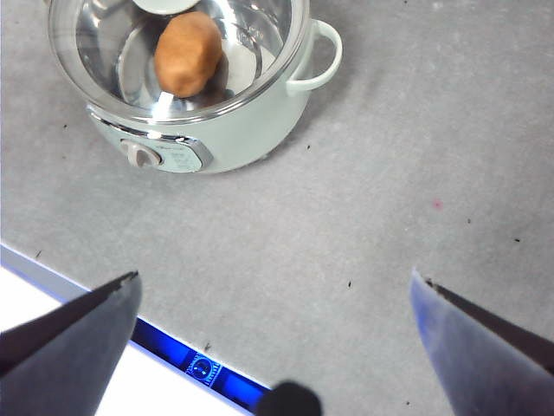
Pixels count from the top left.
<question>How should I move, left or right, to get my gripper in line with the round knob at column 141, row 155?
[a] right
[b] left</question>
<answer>b</answer>
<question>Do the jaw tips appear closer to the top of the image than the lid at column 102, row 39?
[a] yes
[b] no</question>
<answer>b</answer>
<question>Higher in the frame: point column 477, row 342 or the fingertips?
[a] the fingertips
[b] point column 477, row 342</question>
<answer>a</answer>
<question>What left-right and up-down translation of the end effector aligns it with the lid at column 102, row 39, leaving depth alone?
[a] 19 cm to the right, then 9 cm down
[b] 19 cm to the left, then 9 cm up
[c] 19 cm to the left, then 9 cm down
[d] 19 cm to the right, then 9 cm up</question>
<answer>b</answer>
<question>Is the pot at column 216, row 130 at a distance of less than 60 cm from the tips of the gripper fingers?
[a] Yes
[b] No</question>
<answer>a</answer>
